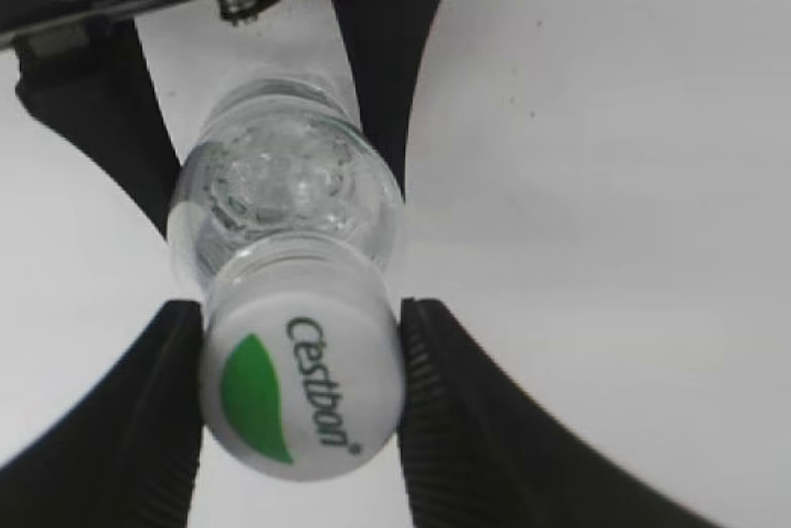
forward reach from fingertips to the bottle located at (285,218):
0.04 m
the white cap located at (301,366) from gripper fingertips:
0.02 m
